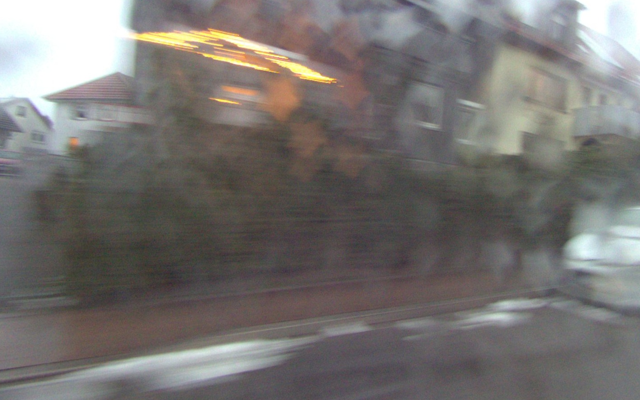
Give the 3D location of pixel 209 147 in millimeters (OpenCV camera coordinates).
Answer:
(-1444, -667, 6005)

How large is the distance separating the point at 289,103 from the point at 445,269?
3.78 metres

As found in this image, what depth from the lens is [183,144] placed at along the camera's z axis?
5957 mm

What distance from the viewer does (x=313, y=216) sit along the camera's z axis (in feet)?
21.1

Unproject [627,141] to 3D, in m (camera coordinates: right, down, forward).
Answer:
(7.96, -1.47, 10.76)

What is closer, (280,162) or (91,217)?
(91,217)

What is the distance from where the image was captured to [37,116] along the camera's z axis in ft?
196

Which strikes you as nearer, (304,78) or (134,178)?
(134,178)

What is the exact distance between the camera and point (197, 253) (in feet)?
18.8

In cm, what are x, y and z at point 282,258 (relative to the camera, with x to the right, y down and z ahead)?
(-51, 79, 630)

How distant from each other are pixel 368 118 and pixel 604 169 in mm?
5800

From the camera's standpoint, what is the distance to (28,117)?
58933mm

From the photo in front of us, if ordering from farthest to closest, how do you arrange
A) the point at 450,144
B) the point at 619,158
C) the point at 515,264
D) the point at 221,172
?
the point at 450,144
the point at 619,158
the point at 515,264
the point at 221,172

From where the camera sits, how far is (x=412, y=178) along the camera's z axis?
740 centimetres

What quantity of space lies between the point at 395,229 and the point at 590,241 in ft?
9.33

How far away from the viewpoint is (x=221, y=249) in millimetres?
5849

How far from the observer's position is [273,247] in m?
6.22

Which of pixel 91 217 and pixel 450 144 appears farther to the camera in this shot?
pixel 450 144

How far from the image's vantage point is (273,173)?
250 inches

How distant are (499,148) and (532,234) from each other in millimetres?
7896

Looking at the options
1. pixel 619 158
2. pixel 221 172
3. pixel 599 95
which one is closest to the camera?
pixel 221 172

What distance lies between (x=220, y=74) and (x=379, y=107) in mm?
5605

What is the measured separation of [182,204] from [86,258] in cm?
115
